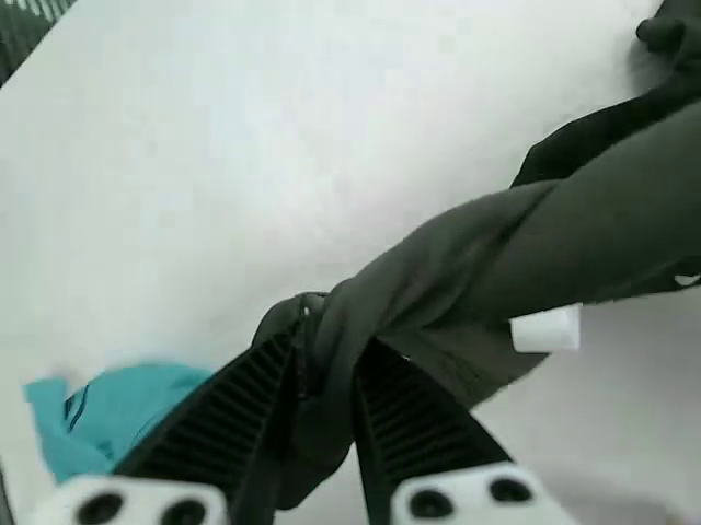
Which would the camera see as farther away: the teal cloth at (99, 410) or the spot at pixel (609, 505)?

the teal cloth at (99, 410)

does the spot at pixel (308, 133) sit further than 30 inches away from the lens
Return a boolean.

false

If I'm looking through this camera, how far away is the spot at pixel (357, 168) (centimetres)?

about 31.5 centimetres

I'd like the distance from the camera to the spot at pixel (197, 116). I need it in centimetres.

about 37.7 centimetres

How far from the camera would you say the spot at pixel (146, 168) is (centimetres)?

about 39.7 centimetres

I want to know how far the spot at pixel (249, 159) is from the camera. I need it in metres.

about 0.353 metres

